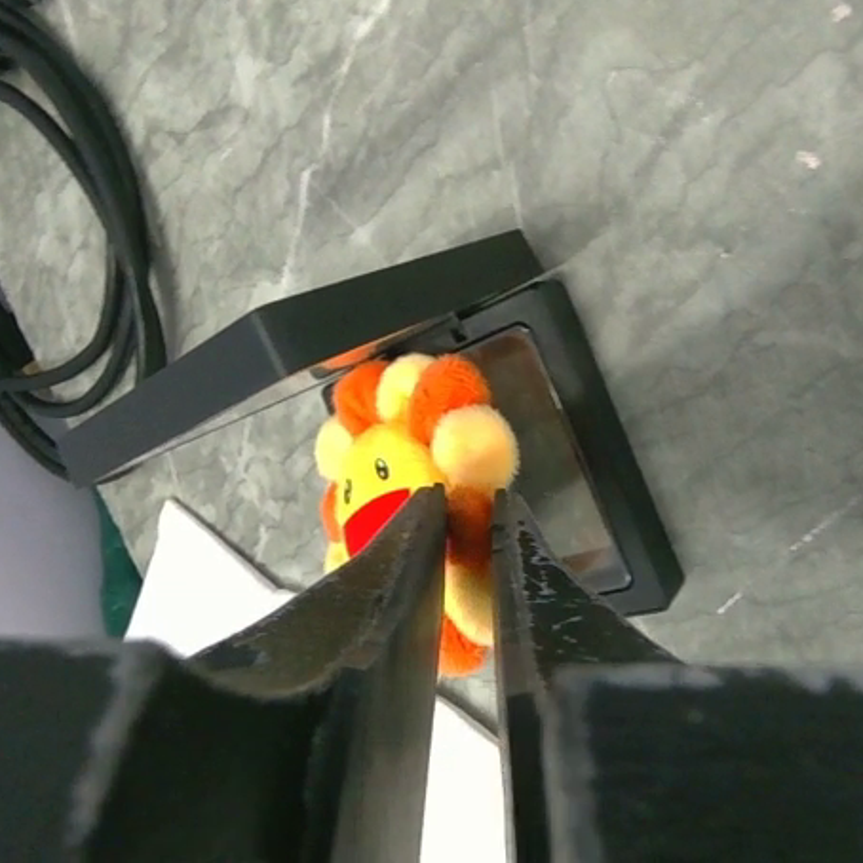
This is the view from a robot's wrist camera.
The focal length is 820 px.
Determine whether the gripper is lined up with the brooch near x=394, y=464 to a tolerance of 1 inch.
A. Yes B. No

A

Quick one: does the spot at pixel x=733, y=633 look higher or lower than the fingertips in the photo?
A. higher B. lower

B

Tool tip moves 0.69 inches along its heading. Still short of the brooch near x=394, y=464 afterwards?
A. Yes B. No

B

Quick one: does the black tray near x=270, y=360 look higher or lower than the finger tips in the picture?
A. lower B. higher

B

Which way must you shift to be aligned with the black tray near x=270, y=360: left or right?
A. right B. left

B

